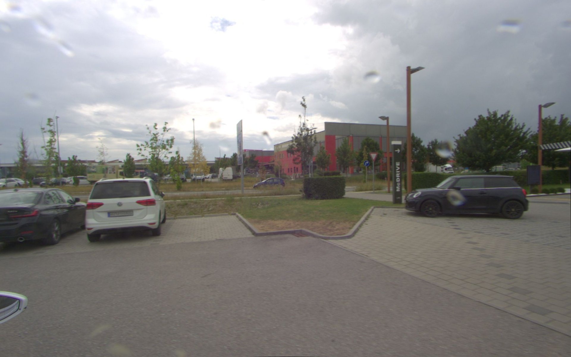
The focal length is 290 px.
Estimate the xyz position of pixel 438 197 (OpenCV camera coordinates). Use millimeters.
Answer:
(5329, 439, 10189)

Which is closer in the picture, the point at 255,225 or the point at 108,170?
the point at 255,225

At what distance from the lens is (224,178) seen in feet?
172

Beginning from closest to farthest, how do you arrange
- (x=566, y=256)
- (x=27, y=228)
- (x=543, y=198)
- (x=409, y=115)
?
(x=566, y=256) < (x=27, y=228) < (x=409, y=115) < (x=543, y=198)

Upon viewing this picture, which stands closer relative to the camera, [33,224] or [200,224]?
[33,224]

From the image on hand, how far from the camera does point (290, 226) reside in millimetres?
8949

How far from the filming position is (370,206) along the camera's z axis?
13305 mm

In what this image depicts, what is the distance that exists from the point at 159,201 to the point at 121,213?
3.93 feet

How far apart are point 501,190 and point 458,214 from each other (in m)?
1.77

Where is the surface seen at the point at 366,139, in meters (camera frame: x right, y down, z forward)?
(15.61, -8.27, 56.55)

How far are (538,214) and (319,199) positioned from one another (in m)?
10.5

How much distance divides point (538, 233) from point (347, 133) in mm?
57724

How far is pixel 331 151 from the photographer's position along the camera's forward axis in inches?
2444

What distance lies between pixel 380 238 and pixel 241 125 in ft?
62.0

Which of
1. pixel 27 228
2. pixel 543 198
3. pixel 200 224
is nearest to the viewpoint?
pixel 27 228

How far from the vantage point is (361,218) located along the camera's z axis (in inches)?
394

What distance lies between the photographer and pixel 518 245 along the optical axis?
20.6 feet

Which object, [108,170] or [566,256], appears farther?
[108,170]

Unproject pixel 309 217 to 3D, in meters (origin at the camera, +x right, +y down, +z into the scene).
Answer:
(0.85, 1.14, 10.41)

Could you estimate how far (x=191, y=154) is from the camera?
4419 centimetres

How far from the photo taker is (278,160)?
4969 cm

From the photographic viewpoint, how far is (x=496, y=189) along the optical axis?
9722mm

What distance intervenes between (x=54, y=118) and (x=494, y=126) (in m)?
31.6
